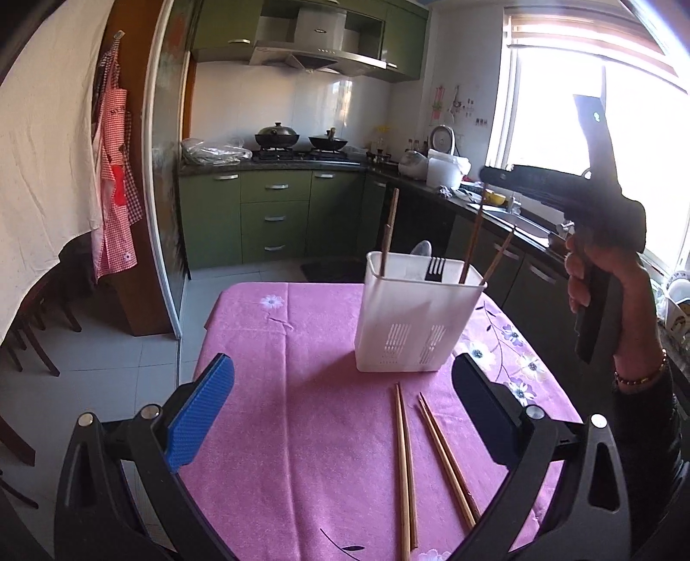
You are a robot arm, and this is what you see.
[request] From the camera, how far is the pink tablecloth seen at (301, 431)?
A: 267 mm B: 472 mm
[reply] A
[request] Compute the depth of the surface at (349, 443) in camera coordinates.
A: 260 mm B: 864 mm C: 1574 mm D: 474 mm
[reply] A
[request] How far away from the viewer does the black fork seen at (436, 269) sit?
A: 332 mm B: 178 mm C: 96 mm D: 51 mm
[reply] A
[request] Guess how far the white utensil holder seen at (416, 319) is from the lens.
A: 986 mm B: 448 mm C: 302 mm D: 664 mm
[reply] C
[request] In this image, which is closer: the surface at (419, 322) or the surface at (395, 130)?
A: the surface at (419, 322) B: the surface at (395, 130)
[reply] A
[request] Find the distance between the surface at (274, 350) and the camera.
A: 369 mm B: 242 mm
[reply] A
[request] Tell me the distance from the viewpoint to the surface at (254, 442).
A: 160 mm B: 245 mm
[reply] B
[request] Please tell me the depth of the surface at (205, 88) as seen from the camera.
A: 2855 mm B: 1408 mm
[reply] B
